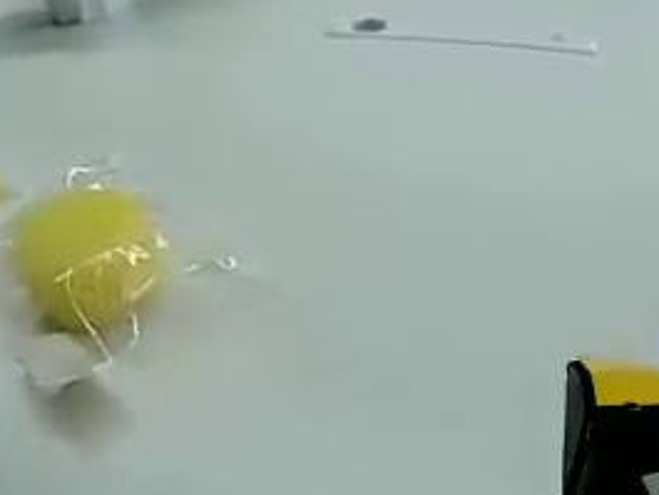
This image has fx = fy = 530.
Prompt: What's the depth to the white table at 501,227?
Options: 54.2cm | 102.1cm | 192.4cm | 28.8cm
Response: 28.8cm

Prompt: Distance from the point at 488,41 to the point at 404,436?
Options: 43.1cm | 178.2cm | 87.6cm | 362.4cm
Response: 43.1cm

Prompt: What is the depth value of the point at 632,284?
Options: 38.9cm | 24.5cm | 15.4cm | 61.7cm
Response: 24.5cm

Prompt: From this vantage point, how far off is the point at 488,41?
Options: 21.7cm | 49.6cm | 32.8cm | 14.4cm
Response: 49.6cm

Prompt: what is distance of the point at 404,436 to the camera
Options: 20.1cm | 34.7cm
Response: 20.1cm

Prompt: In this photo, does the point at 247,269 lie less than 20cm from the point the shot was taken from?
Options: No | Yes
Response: No

